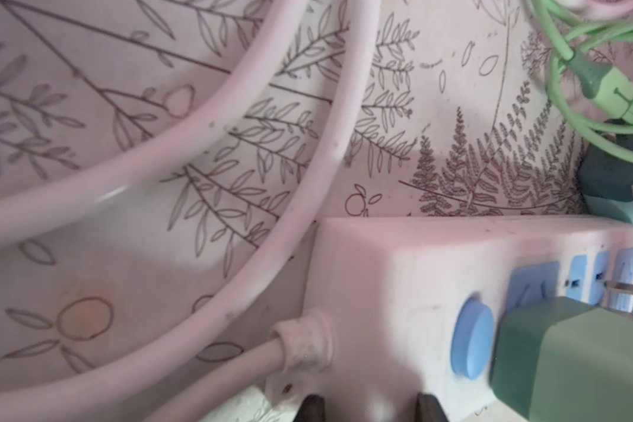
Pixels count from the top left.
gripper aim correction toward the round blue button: 1.0 in right, 0.4 in up
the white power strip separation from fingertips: 1.4 in
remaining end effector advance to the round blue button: 0.5 in
